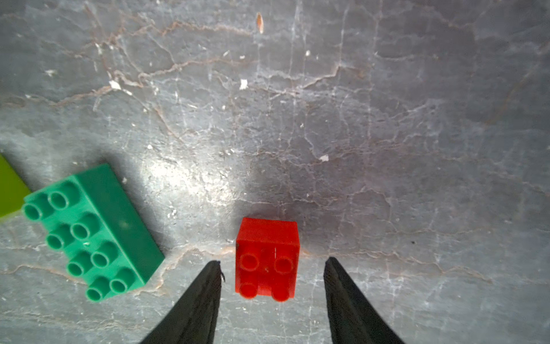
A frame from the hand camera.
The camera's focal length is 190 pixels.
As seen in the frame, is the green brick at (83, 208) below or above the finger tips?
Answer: The green brick at (83, 208) appears above the finger tips in the frame.
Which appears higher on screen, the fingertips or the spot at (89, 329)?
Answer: In the image, the fingertips appear higher than the spot at (89, 329).
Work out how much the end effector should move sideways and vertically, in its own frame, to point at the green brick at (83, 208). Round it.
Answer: Left by 4 inches / up by 1 inch.
